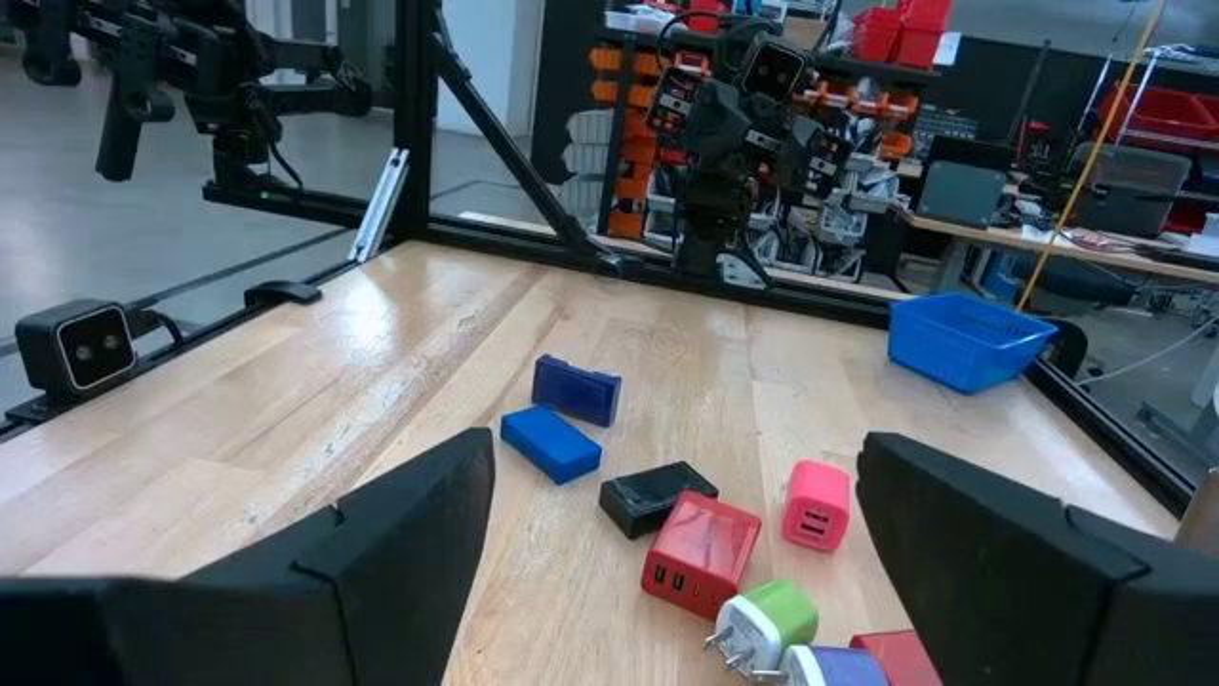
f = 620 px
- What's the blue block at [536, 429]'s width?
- ~1.3 in.
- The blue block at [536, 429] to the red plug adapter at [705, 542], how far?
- ~5.4 in.
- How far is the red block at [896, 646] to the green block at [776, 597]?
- ~2.1 in.
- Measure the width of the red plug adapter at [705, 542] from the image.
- ~1.7 in.
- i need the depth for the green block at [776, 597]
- ~10.6 in.
